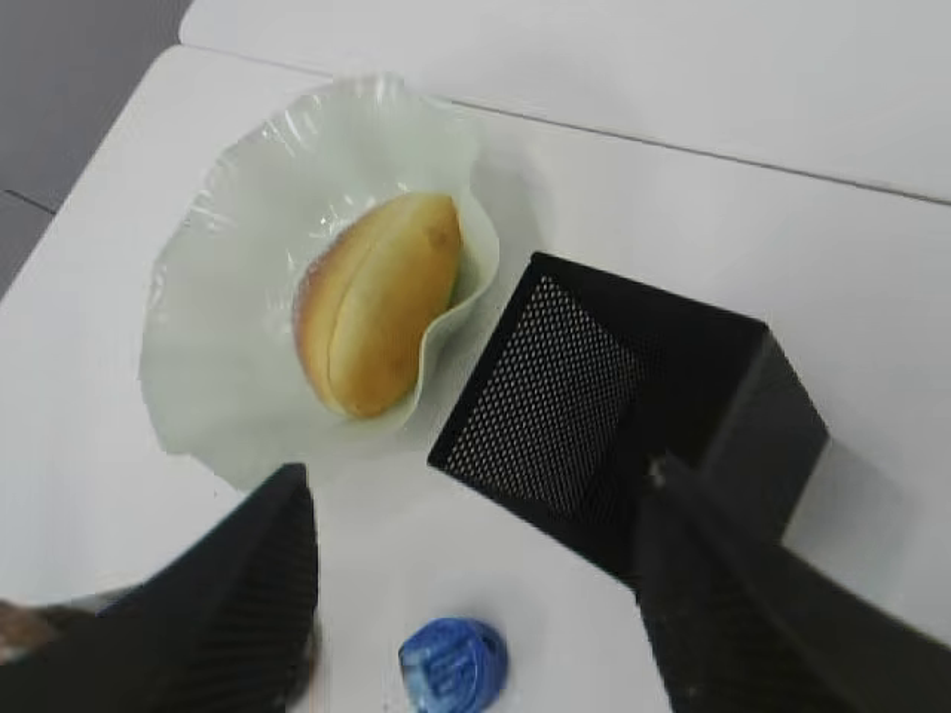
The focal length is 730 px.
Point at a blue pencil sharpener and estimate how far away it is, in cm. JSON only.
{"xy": [453, 663], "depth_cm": 27.8}
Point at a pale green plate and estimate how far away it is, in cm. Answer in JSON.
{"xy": [225, 342], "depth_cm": 40.8}
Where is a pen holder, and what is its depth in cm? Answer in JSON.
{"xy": [595, 403], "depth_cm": 26.4}
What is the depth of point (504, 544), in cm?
30.4
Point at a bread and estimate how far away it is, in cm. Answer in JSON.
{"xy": [373, 305], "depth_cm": 30.3}
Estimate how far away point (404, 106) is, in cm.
36.4
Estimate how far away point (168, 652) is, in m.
0.069
